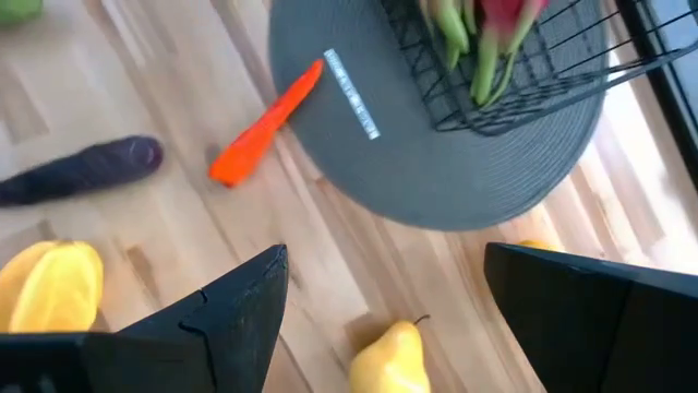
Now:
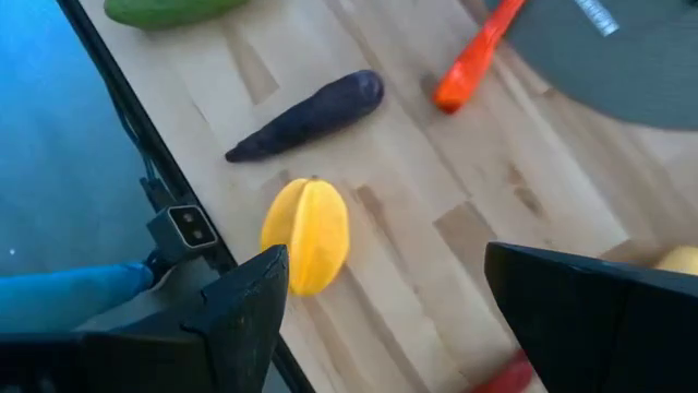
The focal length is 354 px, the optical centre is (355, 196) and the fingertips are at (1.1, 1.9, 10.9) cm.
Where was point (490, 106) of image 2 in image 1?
[268, 183]
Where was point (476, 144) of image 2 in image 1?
[251, 217]
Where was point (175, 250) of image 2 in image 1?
out of view
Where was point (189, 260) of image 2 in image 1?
out of view
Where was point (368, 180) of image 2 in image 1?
[140, 241]
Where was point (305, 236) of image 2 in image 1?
[37, 305]
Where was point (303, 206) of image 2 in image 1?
[39, 275]
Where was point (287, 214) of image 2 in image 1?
[18, 282]
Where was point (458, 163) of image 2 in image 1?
[232, 232]
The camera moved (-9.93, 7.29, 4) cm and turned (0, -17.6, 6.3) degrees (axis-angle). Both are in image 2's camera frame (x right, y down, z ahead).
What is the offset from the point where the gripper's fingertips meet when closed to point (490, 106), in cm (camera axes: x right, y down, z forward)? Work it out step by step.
Match in image 1: (268, 183)
Lens distortion: small
Corrected for the turn = (268, 183) rotated by (0, 17.6, -6.3) degrees = (377, 187)
Shift in x = 377 - 490 = -113 px
Pixels from centre = 377 - 355 = 22 px
Depth = (focal length * move right - pixels from centre * move ahead) / shift = (354 * (-9.93) - 22 * 4) / (-113) = (-3515.22 - 88) / (-113) = -3603.22 / (-113) = 31.9 cm
Right of the camera = (x - centre x) * depth / focal length = (490 - 355) * 31.9 / 354 = 12.2 cm
Down from the camera = (y - centre y) * depth / focal length = (106 - 196) * 31.9 / 354 = -8.1 cm
Offset = (right, down, depth) - fingertips = (12.2, -8.1, 31.9) - (1.1, 1.9, 10.9) = (11.1, -10.0, 21.0) cm
Is that point where the fingertips would close? no
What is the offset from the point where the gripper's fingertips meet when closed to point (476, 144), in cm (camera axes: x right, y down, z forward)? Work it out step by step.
Match in image 1: (251, 217)
Lens distortion: small
Corrected for the turn = (251, 217) rotated by (0, 17.6, -6.3) degrees = (365, 221)
Shift in x = 365 - 476 = -111 px
Pixels from centre = 365 - 355 = 10 px
Depth = (focal length * move right - pixels from centre * move ahead) / shift = (354 * (-9.93) - 10 * 4) / (-111) = (-3515.22 - 40) / (-111) = -3555.22 / (-111) = 32.0 cm
Right of the camera = (x - centre x) * depth / focal length = (476 - 355) * 32.0 / 354 = 10.9 cm
Down from the camera = (y - centre y) * depth / focal length = (144 - 196) * 32.0 / 354 = -4.7 cm
Offset = (right, down, depth) - fingertips = (10.9, -4.7, 32.0) - (1.1, 1.9, 10.9) = (9.8, -6.6, 21.1) cm
Is that point where the fingertips would close? no
